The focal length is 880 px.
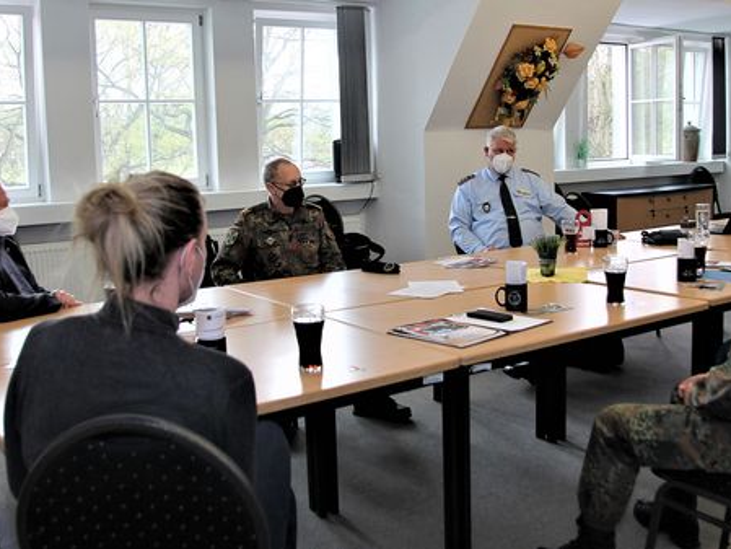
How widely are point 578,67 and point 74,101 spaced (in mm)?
3513

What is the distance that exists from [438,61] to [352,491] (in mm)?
3545

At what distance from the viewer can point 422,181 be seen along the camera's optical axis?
6.11 meters

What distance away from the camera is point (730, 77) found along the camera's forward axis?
29.6 ft

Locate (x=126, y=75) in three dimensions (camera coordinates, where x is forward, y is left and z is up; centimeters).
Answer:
(565, 152, 126)

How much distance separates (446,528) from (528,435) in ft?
4.48

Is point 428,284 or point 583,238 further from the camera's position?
point 583,238

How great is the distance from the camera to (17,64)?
5.30m

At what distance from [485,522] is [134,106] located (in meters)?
3.91

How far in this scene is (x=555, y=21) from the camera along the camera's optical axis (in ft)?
19.5

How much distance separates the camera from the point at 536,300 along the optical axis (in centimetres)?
290

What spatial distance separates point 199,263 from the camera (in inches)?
62.9

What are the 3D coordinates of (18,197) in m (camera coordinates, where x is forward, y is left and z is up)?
(5.34, 2.07, 0.46)

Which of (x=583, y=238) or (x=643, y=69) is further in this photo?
(x=643, y=69)

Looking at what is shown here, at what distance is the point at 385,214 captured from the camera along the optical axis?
21.4 feet

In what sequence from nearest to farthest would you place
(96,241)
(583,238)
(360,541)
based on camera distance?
(96,241) < (360,541) < (583,238)

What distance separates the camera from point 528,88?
6072 millimetres

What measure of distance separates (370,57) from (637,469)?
4.81 meters

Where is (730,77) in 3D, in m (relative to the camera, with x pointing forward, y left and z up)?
(9.02, -3.82, 2.07)

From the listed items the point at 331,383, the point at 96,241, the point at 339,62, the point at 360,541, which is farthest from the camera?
the point at 339,62

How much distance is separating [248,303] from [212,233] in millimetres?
2853

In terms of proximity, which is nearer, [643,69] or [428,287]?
[428,287]

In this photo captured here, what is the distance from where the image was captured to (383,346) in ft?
7.70
